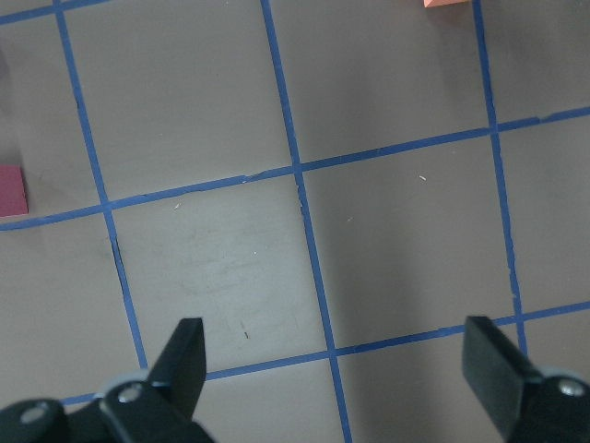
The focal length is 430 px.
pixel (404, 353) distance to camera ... 21 in
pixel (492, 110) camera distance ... 21 in
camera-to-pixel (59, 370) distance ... 22 in
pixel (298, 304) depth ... 21 in
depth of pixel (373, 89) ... 20 in
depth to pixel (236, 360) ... 21 in
